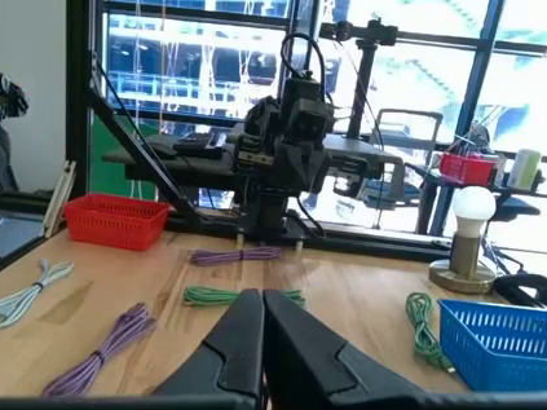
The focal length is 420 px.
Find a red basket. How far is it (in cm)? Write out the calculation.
Position in the image: (470, 170)
Edge pixels: (439, 165), (490, 174)
Apparent size = √((490 − 439)² + (174 − 165)²) = 52 px
Real size ≈ 28.8 cm
Depth = focal length × real size / apparent size = 420 × 28.8 / 52 = 232.6 cm
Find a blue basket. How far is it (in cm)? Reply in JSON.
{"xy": [501, 334], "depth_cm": 47.6}
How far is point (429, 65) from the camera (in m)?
3.446
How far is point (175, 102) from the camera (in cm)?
366.7
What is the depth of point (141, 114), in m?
3.718
